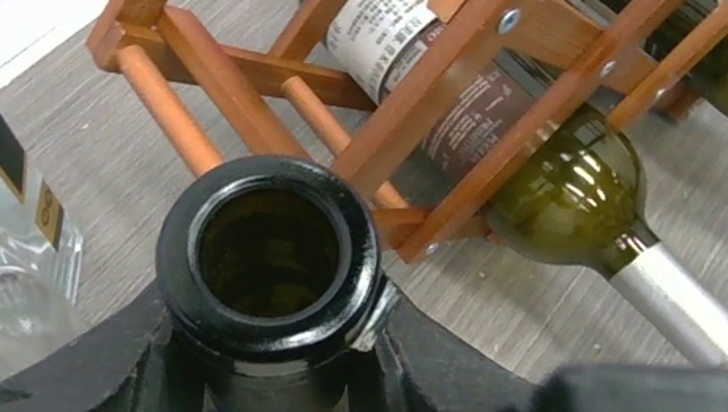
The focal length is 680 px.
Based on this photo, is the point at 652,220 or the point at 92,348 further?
the point at 652,220

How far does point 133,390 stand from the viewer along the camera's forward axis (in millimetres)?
79

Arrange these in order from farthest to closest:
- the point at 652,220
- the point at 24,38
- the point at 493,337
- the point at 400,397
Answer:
the point at 24,38
the point at 652,220
the point at 493,337
the point at 400,397

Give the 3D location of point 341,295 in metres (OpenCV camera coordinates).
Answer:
(-0.004, 0.013, 0.102)

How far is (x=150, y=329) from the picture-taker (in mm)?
97

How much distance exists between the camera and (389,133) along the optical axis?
0.639 ft

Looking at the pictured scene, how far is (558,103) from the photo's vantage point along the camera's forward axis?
274mm

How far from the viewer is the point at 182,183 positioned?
1.372ft

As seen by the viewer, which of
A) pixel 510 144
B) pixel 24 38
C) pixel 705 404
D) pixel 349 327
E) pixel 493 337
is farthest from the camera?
pixel 24 38

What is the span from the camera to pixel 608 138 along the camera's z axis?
32.6cm

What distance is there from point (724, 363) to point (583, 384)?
0.962ft

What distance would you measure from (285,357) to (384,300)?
0.067 feet

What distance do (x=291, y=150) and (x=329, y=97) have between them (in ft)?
0.46

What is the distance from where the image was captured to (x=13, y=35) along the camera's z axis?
1.483 ft

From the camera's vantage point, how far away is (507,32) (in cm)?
20.3

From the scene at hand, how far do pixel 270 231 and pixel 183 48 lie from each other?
0.559 ft

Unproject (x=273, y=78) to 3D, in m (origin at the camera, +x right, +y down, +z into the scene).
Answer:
(-0.046, -0.064, 0.337)

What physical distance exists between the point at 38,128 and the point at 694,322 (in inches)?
15.28

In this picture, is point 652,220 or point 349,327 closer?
point 349,327

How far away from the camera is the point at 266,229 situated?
116 mm

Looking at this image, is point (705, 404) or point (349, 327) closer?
point (705, 404)

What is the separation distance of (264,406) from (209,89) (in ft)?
0.55

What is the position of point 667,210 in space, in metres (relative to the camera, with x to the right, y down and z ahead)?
(0.179, 0.002, 0.430)
